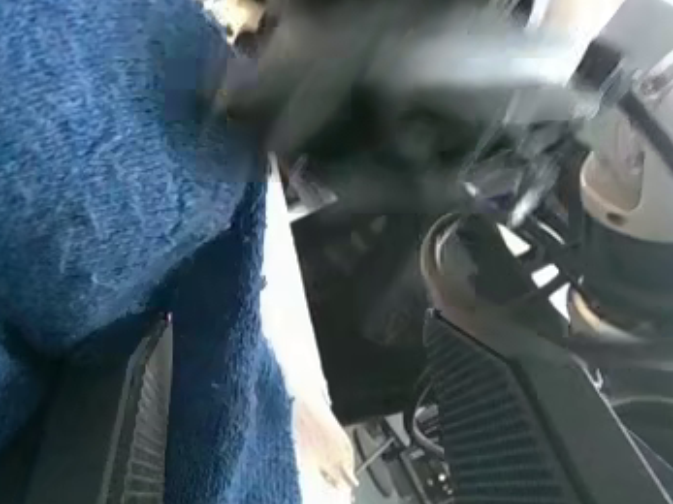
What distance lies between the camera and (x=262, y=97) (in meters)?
0.090

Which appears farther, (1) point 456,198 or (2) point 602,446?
(1) point 456,198

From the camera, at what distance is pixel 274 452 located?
0.118 meters

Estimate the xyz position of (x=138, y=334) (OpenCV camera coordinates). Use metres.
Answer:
(-0.023, 0.010, 0.087)

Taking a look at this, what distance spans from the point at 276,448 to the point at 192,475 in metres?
0.025

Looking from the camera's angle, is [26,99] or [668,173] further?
[668,173]

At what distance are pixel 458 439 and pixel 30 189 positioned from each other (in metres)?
0.060

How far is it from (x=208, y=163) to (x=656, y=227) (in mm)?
200

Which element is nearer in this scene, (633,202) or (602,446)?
(602,446)

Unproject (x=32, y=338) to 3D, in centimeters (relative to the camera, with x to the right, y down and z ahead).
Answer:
(-3.0, 0.8, 7.1)

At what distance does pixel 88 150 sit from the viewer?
0.069 metres

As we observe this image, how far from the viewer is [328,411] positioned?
26.1 cm

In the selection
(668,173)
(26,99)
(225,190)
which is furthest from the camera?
(668,173)

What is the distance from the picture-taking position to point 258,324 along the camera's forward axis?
10.4cm

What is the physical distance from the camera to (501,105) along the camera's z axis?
0.118 m

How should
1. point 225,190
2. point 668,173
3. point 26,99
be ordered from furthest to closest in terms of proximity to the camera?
point 668,173 → point 225,190 → point 26,99

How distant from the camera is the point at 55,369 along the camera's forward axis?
76mm

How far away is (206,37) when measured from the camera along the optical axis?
0.274 feet

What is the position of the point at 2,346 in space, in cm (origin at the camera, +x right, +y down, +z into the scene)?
(-3.1, 0.9, 6.8)

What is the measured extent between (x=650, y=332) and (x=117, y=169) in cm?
24.9

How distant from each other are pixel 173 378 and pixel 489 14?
2.73 inches

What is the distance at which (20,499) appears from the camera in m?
0.063
